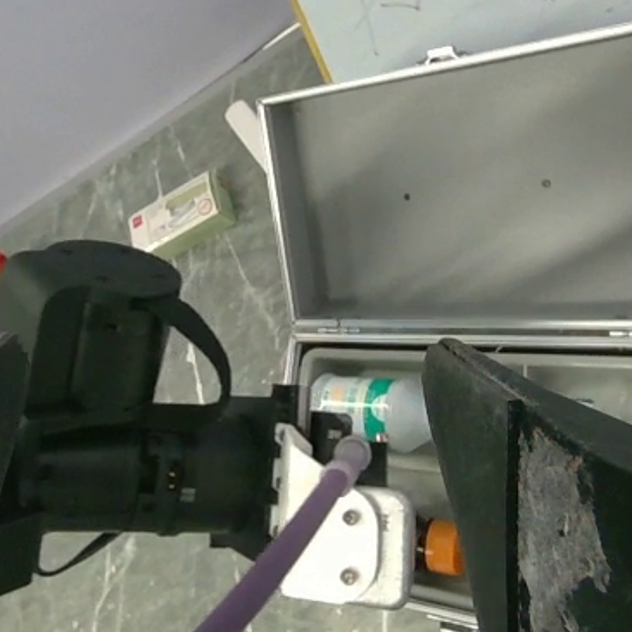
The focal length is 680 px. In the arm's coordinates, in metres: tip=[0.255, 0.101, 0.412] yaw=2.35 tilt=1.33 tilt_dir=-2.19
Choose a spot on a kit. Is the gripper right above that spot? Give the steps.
Kit: at (513, 208)
Where the gripper would land: (576, 486)
Error right in the image ~ 0.010 m, after correcting for the viewing angle (in raw pixels, the point is left of the landing spot)
Error up in the image ~ 0.157 m
Image right, in the arm's axes = (cos(yaw), sin(yaw)) = (cos(2.35), sin(2.35)) = (-0.703, 0.711)
Image up, in the arm's axes = (-sin(yaw), cos(yaw)) = (-0.711, -0.703)
Move = error right * image right + error up * image up = 0.010 * (-0.703, 0.711) + 0.157 * (-0.711, -0.703) = (-0.119, -0.103) m
New position = tip + move = (0.255, 0.101) + (-0.119, -0.103) = (0.136, -0.002) m
Distance to move = sqrt((-0.119)**2 + (-0.103)**2) = 0.157 m
Lined up (within 0.02 m)? 0.157 >= 0.02, so no
